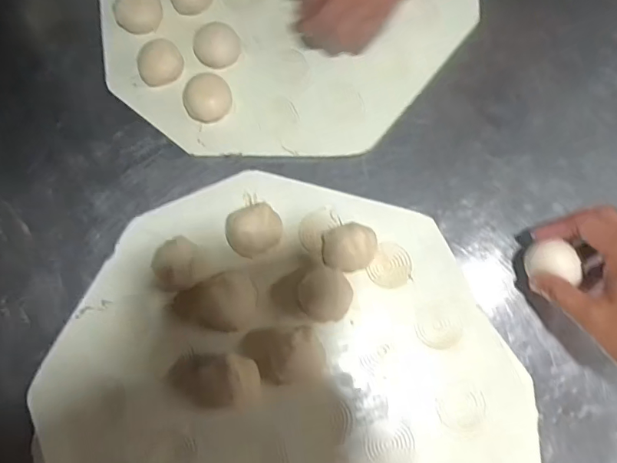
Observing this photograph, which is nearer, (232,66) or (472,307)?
(472,307)

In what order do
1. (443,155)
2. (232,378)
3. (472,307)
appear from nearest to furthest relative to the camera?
(232,378) < (472,307) < (443,155)

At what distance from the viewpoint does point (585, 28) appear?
1.801 ft

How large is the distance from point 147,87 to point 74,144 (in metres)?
0.099

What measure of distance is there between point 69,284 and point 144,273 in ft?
0.263

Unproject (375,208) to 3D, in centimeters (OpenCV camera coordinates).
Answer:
(6.6, -2.2, 48.4)

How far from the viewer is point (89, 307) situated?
458 mm

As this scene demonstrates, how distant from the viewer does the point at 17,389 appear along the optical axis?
45.7 cm

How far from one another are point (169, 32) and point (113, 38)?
6.3 cm

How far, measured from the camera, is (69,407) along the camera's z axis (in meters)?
0.428

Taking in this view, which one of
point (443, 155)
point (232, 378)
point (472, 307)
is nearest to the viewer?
point (232, 378)

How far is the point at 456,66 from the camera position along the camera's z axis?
523mm

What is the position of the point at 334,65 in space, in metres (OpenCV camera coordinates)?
(0.029, -0.180, 0.532)

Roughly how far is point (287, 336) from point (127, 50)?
0.367m

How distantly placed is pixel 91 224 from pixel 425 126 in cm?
35.7

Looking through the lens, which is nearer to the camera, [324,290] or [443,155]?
[324,290]

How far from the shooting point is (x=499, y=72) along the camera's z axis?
0.528 meters

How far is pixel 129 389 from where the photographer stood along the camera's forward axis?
0.437 m

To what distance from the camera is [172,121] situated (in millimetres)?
521

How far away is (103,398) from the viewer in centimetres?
43.2

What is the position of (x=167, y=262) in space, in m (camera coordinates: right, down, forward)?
(-0.126, 0.028, 0.439)

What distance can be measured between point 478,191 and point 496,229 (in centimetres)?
4.3
